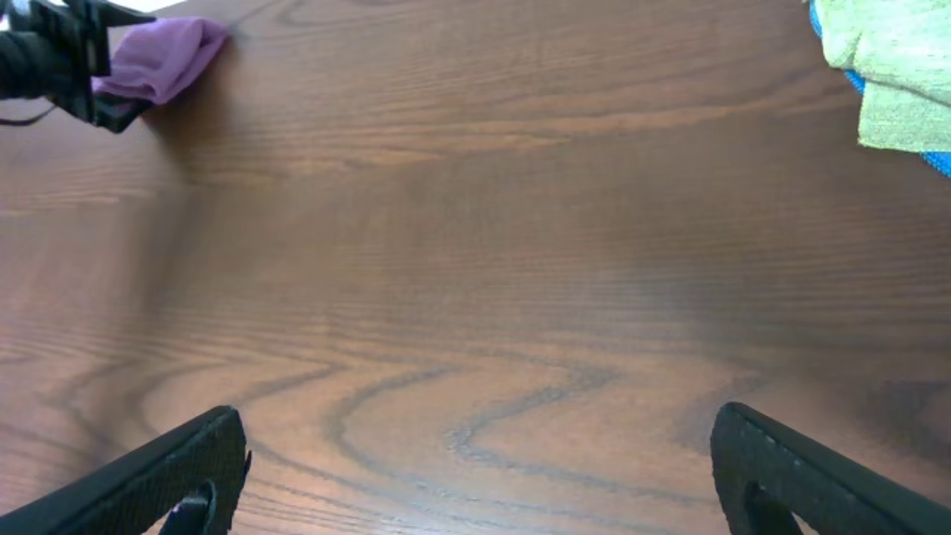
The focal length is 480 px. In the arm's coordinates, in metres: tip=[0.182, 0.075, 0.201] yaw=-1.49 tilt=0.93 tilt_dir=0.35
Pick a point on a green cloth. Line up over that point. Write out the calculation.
Green cloth: pixel (886, 36)
Going straight down, the gripper lands at: (597, 481)
Gap right in the image ≈ 0.199 m
Gap up in the image ≈ 0.237 m
Image right, in the arm's axes = (cos(yaw), sin(yaw)) = (cos(-1.49), sin(-1.49)) = (0.081, -0.997)
Image up, in the arm's axes = (-sin(yaw), cos(yaw)) = (0.997, 0.081)
Move = gap right * image right + gap up * image up = 0.199 * (0.081, -0.997) + 0.237 * (0.997, 0.081) = (0.252, -0.179) m
Target = tip + move = (0.182, 0.075) + (0.252, -0.179) = (0.434, -0.104) m
Length of the move = sqrt(0.252^2 + (-0.179)^2) = 0.309 m
Already lined up (within 0.02 m)? 0.309 >= 0.02, so no
